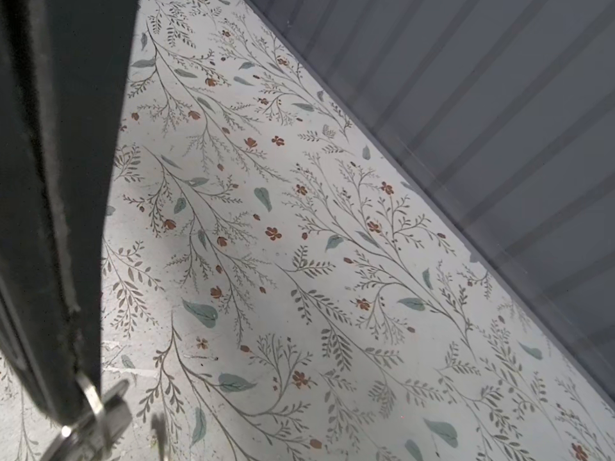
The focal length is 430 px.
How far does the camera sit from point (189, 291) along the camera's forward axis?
365 mm

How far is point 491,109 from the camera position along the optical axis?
590 millimetres

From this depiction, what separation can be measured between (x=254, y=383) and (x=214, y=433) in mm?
52

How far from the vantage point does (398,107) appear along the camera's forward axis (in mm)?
663

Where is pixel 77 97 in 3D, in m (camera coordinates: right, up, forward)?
(-0.034, 0.019, 0.059)

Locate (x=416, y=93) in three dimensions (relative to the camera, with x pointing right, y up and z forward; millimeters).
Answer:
(129, 167, 642)

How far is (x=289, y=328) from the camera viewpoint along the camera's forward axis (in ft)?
1.30

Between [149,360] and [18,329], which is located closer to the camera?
[18,329]

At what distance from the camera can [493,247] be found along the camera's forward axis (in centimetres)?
62.5

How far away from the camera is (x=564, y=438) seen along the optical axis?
1.582 feet

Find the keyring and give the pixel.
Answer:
(93,393)

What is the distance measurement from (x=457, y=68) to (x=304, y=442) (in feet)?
1.50

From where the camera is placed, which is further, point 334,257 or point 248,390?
point 334,257

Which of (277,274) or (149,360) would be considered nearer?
(149,360)

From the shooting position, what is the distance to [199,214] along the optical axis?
0.42 metres

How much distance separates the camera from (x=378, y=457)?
0.37 metres

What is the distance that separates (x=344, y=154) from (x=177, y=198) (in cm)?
25.3

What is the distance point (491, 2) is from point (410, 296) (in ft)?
1.04
